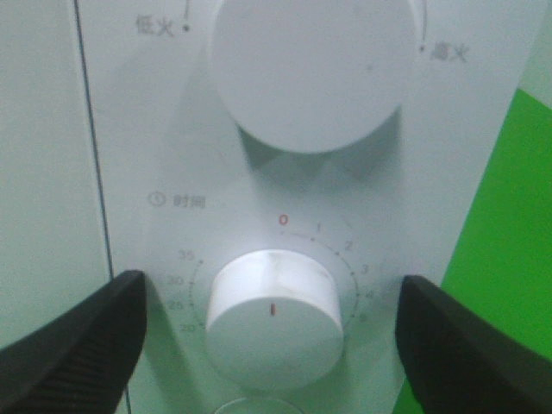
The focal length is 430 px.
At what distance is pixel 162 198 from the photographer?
108 mm

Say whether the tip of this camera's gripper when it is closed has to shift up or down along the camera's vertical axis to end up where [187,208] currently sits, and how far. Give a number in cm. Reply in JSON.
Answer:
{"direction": "up", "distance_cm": 2.7}

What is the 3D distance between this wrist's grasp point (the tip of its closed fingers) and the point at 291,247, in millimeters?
17

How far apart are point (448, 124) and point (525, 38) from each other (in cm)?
2.3

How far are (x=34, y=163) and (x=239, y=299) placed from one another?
0.058m

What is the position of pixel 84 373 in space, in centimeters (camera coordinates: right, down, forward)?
(-3.6, 3.4, 8.1)

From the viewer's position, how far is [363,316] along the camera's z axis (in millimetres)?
128

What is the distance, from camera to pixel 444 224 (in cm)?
11.4

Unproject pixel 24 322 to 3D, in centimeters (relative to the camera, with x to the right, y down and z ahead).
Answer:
(-7.2, 3.8, 12.5)

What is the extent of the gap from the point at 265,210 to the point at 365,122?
1.52 inches

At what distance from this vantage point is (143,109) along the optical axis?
0.097 metres

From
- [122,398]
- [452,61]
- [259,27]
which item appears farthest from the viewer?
[122,398]

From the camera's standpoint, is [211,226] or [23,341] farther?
[211,226]

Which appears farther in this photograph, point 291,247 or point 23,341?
point 291,247

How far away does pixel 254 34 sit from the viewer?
0.073 meters

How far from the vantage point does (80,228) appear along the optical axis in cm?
11.2

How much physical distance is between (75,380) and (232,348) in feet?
0.133

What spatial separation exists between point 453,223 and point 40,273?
11.1cm

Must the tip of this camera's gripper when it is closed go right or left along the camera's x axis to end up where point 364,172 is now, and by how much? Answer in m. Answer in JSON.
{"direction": "right", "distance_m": 0.021}

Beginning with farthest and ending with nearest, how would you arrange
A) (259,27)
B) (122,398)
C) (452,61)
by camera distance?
1. (122,398)
2. (452,61)
3. (259,27)

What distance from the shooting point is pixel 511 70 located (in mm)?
95

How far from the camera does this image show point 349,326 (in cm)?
13.0

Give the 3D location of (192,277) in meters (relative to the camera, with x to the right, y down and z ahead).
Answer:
(-0.023, 0.024, 0.119)

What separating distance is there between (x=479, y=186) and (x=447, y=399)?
0.166 feet

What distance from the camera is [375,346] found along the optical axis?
0.443ft

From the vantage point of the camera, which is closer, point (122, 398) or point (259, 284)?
point (259, 284)

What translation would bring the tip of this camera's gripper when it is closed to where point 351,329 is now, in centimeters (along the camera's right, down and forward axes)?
(2.3, 1.1, 1.0)
